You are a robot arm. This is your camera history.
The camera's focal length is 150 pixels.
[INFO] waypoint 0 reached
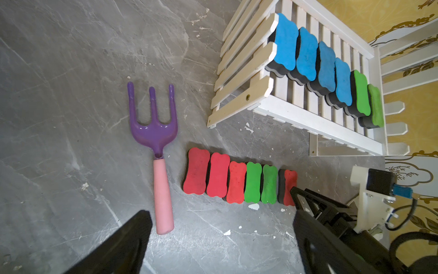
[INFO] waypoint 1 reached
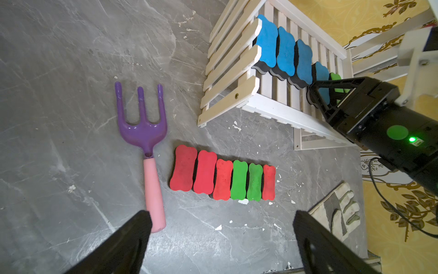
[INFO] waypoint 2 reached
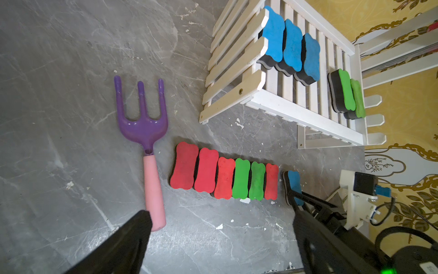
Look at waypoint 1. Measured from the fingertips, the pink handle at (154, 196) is 17.4 centimeters away.
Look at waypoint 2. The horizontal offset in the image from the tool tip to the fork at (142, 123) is 12.3 centimeters to the left.
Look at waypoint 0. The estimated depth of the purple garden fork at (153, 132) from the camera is 24.8 centimeters.
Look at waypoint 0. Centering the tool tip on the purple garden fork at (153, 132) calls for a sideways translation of 10.7 centimeters to the left.
